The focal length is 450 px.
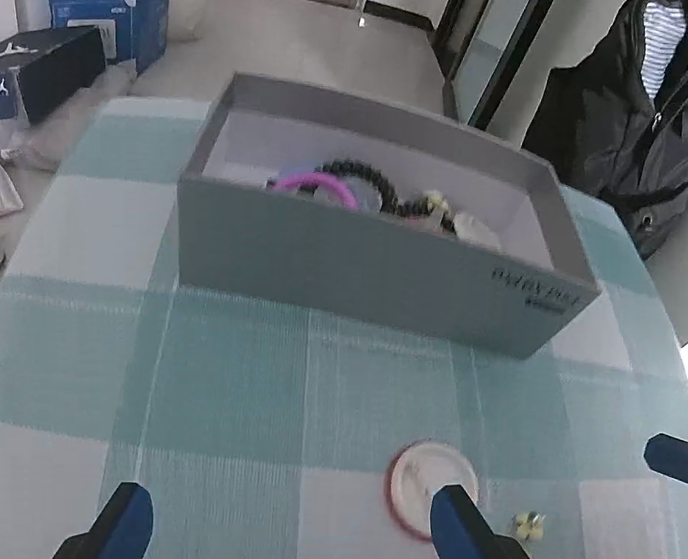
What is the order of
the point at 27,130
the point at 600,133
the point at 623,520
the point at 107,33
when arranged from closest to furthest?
the point at 623,520, the point at 600,133, the point at 27,130, the point at 107,33

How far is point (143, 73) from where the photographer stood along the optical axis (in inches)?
45.50

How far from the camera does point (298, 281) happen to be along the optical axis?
0.622 ft

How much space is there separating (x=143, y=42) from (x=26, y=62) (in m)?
0.531

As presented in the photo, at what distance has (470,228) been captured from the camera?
262 mm

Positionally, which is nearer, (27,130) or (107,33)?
(27,130)

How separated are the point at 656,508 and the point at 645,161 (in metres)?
0.394

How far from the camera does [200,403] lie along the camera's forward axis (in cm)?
16.2

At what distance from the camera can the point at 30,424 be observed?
0.440 feet

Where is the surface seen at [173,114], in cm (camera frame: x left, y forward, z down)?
(10.9, 27.9, -11.7)

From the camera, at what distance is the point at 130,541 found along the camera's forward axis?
8.1cm

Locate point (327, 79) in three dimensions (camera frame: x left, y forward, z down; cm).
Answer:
(3.6, 136.0, -64.9)

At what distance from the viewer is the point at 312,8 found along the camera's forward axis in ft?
6.295

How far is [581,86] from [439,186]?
1.206 ft

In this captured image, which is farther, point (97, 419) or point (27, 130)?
point (27, 130)

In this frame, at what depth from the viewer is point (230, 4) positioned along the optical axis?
68.65 inches

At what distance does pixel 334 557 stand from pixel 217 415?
7.0 cm

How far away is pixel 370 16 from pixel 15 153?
6.188 feet

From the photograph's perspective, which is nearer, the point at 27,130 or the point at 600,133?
the point at 600,133

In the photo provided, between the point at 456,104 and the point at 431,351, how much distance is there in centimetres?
130.4

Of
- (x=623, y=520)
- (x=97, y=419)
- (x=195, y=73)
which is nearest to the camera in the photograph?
(x=97, y=419)

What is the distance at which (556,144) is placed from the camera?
0.530 meters

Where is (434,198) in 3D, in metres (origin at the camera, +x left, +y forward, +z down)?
(-0.053, 0.258, -0.048)
